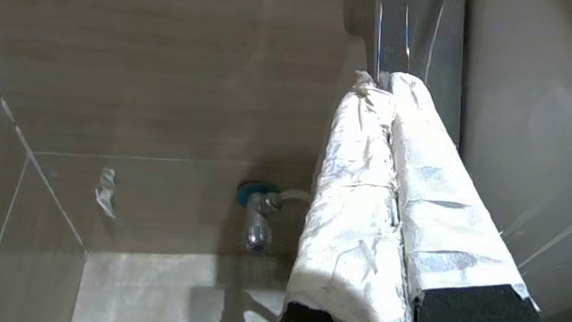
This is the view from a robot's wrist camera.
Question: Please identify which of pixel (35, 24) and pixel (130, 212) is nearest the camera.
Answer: Pixel (35, 24) sits closer.

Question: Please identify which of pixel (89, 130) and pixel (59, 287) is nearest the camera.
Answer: Pixel (89, 130) sits closer.

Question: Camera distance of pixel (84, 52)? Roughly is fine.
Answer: 0.43 metres.

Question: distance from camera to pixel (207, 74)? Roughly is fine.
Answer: Depth: 0.47 metres.

